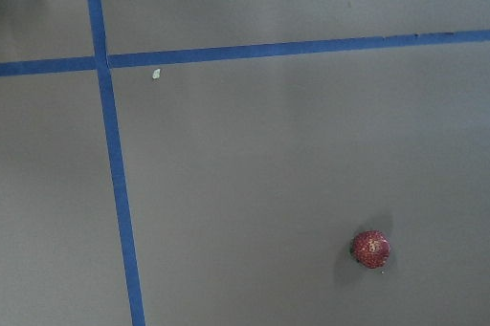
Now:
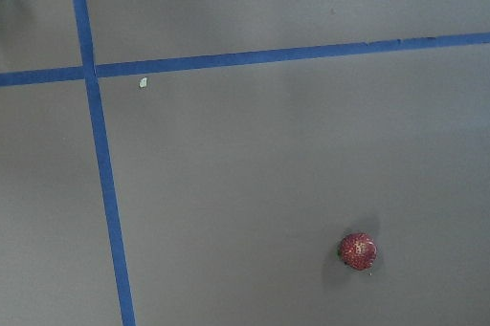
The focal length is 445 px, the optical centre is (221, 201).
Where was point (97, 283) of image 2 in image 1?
[106, 277]
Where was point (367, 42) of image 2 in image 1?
[384, 36]
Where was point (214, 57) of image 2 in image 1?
[229, 49]
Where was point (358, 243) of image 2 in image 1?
[372, 241]
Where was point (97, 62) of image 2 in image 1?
[109, 52]
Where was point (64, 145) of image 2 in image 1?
[75, 137]
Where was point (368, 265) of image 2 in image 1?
[382, 263]
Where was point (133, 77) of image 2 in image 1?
[146, 69]
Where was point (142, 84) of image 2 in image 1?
[155, 76]
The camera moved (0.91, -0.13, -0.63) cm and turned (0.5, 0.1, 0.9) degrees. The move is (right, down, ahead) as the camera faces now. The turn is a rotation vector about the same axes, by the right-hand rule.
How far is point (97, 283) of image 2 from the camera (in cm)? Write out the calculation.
In image 1: (106, 277)
Lens distortion: small
Without the rotation = (106, 277) rotated by (-0.5, -0.1, -0.9) degrees = (106, 283)
Shift in x = 106 - 97 = 9 px, too small to triangulate
Depth ≈ 35.0 cm
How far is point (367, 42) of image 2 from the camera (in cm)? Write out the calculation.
In image 1: (384, 36)
Lens distortion: small
Without the rotation = (384, 36) rotated by (-0.5, -0.1, -0.9) degrees = (380, 38)
Shift in x = 380 - 367 = 13 px
Pixels from centre = 380 - 221 = 159 px
Depth = (focal length * move right - pixels from centre * move ahead) / shift = (445 * 0.91 - 159 * (-0.63)) / 13 = (404.95 - (-100.17)) / 13 = 505.12 / 13 = 38.9 cm
